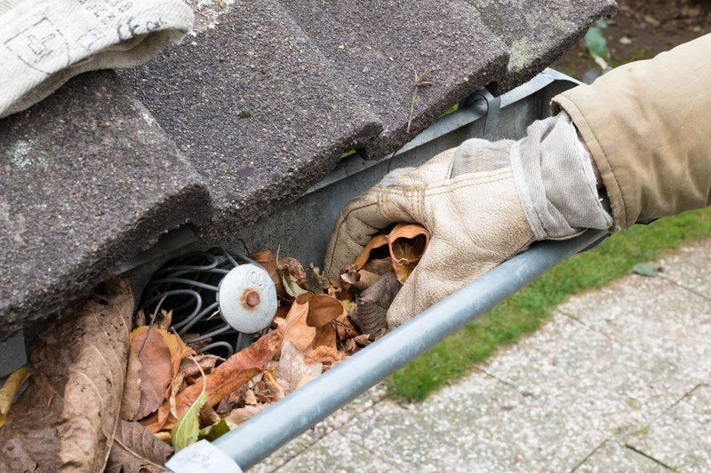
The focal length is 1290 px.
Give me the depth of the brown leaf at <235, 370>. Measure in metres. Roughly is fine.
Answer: 0.86 metres.
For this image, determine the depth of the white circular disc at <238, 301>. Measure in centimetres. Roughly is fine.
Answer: 86 centimetres.
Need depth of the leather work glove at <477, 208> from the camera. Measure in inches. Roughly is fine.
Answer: 36 inches.
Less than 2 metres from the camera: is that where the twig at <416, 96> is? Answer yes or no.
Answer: Yes.
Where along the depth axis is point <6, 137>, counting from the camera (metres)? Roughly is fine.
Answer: 0.77 metres.
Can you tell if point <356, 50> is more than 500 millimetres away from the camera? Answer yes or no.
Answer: Yes.
